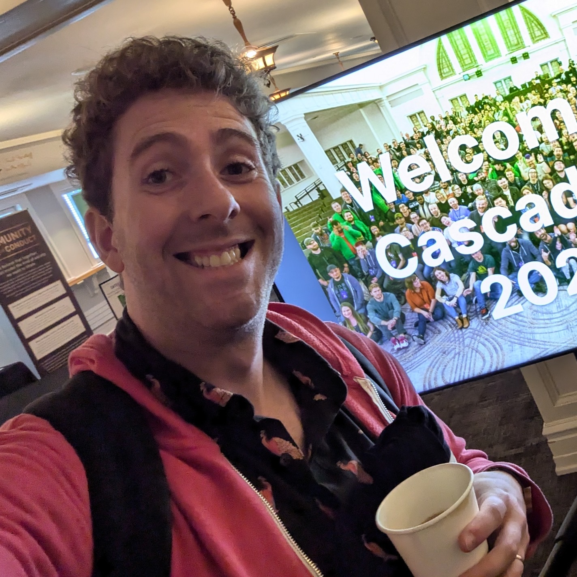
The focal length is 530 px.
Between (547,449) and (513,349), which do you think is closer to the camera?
(513,349)

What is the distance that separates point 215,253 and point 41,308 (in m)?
3.00

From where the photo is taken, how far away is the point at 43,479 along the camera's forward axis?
1.96 feet

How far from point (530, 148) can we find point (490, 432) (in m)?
1.64

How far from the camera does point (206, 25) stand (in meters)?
4.49

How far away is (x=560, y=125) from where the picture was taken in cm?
161

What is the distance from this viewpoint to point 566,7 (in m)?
1.54

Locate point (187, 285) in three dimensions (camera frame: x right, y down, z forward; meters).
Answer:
(-0.15, 0.00, 0.78)

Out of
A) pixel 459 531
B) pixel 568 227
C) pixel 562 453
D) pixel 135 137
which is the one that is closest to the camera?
pixel 459 531

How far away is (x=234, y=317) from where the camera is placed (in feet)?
2.53

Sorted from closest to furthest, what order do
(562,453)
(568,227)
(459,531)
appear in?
(459,531) < (568,227) < (562,453)

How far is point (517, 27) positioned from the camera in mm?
1582

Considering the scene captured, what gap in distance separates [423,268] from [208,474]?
1271 mm

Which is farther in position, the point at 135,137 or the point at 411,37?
the point at 411,37

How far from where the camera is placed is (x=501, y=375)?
3.35 metres

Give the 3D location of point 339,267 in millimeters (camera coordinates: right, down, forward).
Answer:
(182, -74, 1873)

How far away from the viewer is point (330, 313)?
192cm

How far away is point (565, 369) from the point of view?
2.08 m

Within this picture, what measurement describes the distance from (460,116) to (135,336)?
1.32 metres

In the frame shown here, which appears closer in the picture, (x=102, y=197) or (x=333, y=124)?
(x=102, y=197)

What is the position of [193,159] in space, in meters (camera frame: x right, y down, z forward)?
(-0.14, -0.20, 0.80)

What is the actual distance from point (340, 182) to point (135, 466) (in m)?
1.38

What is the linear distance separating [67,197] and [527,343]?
681cm
